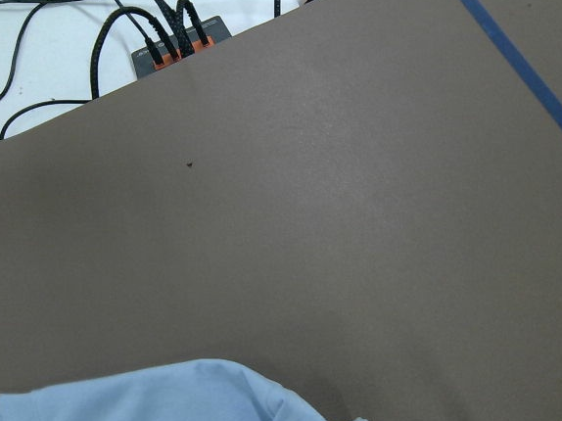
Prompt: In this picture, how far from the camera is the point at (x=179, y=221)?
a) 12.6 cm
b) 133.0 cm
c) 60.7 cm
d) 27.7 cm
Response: d

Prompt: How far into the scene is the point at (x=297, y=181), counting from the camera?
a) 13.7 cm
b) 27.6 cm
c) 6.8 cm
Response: b

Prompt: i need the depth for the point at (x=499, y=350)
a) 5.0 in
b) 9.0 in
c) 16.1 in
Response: b

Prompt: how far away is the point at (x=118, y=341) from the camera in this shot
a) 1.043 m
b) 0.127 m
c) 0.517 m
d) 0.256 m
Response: d

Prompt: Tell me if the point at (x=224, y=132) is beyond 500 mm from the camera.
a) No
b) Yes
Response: a

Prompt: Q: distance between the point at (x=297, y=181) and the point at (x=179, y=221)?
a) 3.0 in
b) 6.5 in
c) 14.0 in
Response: a

